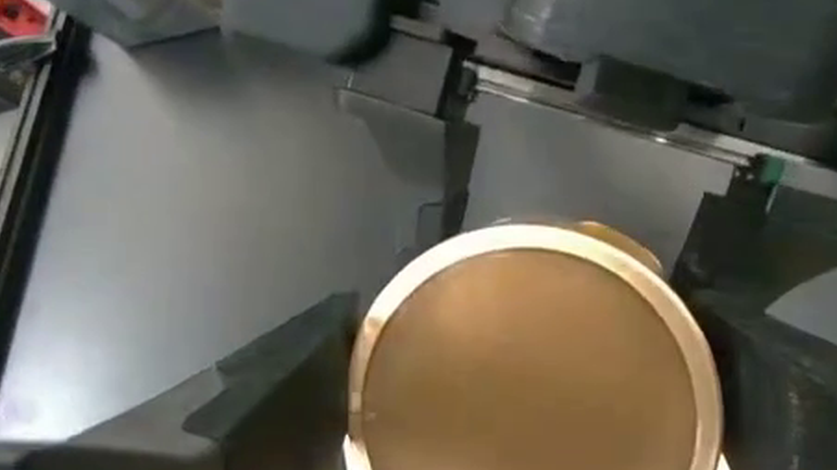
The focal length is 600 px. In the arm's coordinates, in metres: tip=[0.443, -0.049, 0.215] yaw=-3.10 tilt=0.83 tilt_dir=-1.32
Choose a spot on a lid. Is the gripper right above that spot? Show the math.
Lid: pixel (537, 400)
Spot straight below the gripper: (527, 315)
Error right in the image ≈ 0.002 m
Error up in the image ≈ -0.017 m
Image right, in the arm's axes = (cos(yaw), sin(yaw)) = (cos(-3.10), sin(-3.10)) = (-0.999, -0.042)
Image up, in the arm's axes = (-sin(yaw), cos(yaw)) = (0.042, -0.999)
Move = error right · image right + error up · image up = 0.002 · (-0.999, -0.042) + (-0.017) · (0.042, -0.999) = (-0.003, 0.017) m
Goal = tip + move = (0.443, -0.049) + (-0.003, 0.017) = (0.440, -0.032) m
Length of the move = √((-0.003)² + 0.017²) = 0.017 m
Lined up (within 0.02 m)? 0.017 < 0.02, so yes
